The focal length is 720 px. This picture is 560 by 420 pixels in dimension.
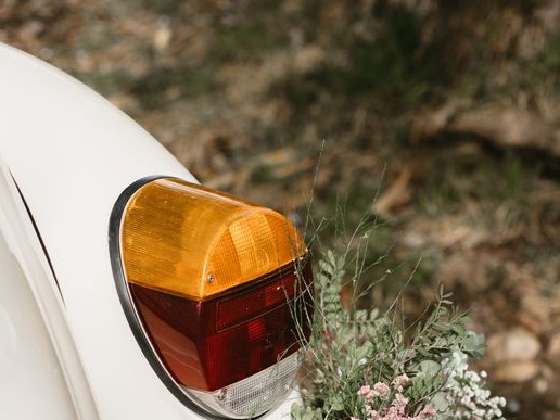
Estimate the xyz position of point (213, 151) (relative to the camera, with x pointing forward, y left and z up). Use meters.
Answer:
(3.67, 0.34, 0.30)

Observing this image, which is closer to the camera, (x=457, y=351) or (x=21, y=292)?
(x=21, y=292)

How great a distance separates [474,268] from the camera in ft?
9.39

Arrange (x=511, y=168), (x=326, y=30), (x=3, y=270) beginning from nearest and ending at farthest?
(x=3, y=270), (x=511, y=168), (x=326, y=30)

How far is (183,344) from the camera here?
4.12 ft

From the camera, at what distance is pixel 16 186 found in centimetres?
128

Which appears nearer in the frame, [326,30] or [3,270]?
[3,270]

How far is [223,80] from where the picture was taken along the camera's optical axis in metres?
4.15

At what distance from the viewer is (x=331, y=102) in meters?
3.79

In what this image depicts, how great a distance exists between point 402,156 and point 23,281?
256cm

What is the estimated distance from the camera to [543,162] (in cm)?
309

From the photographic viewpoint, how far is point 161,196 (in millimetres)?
1328

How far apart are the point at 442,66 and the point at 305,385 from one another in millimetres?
2251

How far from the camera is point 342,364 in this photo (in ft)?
4.36

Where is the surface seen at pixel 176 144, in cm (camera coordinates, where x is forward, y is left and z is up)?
(367, 53, 33)

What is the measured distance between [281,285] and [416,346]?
0.27 m

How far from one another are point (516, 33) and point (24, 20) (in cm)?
301

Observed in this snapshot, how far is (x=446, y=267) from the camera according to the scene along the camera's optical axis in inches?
113

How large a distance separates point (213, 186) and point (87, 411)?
2367 mm

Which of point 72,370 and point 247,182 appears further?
point 247,182

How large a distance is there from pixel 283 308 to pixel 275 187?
211 cm

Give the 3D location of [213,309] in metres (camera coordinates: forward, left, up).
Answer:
(1.23, 0.11, -0.17)

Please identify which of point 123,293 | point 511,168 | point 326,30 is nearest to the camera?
point 123,293
